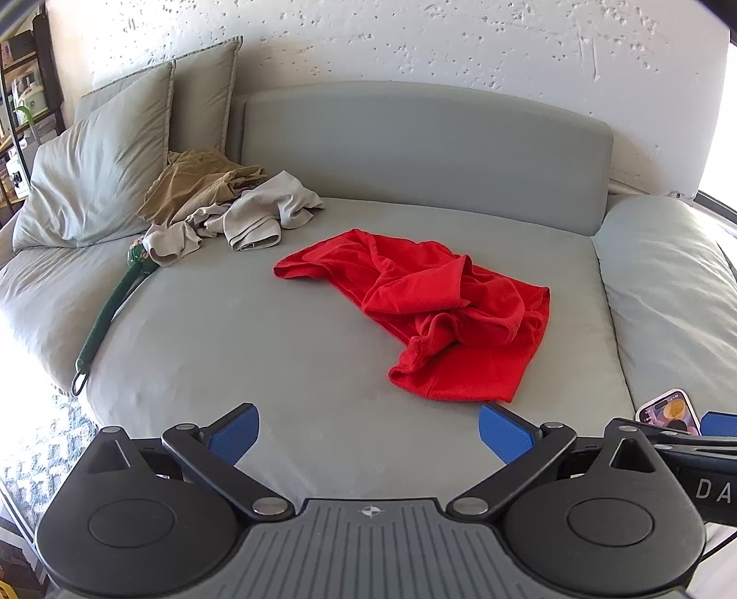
Input: Say the depth of the light grey garment near <258, 212>.
a. 1.093 m
b. 0.593 m
Output: b
Input: Say the depth of the grey sofa seat near <258, 350>.
a. 0.790 m
b. 0.400 m
Output: b
Input: Say the depth of the crumpled red garment near <433, 314>.
a. 0.212 m
b. 0.383 m
Output: b
Input: Say the depth of the tan garment near <198, 184>.
a. 0.655 m
b. 0.207 m
c. 0.117 m
d. 0.368 m
Output: a
Input: Say the depth of the surface at <560, 57>.
a. 0.784 m
b. 0.502 m
Output: b
Input: Say the depth of the green strap near <115, 304>.
a. 0.985 m
b. 0.477 m
c. 2.034 m
d. 4.200 m
Output: b
